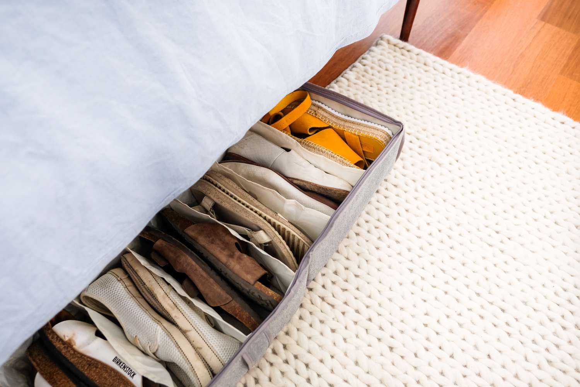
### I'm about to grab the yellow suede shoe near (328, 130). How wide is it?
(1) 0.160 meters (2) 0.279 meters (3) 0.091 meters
(3) 0.091 meters

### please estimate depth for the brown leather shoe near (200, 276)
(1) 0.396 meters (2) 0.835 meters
(2) 0.835 meters

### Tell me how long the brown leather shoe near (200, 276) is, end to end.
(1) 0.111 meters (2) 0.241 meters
(2) 0.241 meters

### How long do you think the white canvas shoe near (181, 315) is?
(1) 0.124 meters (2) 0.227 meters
(2) 0.227 meters

